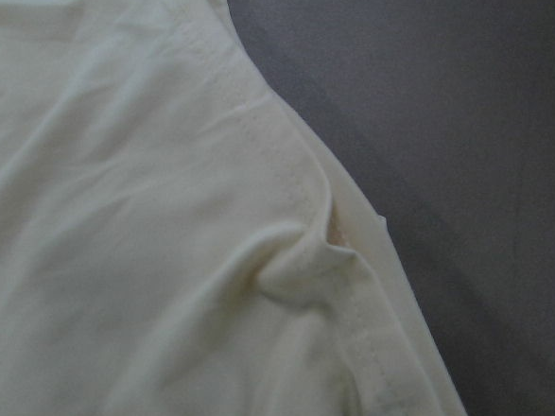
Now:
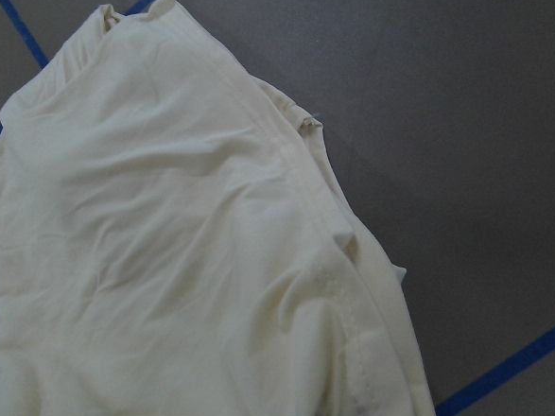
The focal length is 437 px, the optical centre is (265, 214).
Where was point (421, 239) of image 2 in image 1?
out of view
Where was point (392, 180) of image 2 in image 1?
out of view
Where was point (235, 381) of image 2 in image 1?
out of view
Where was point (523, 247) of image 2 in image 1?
out of view
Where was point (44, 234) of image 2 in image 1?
out of view
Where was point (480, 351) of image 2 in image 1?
out of view
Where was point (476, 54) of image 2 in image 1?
out of view
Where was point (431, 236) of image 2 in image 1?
out of view
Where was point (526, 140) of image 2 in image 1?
out of view
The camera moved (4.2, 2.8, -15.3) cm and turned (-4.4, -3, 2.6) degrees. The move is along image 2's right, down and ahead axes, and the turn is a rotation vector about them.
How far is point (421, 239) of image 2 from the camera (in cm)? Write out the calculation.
In image 1: out of view, so can't triangulate
Estimated depth ≈ 29.0 cm
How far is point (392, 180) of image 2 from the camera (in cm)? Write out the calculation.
In image 1: out of view, so can't triangulate
Estimated depth ≈ 30.1 cm
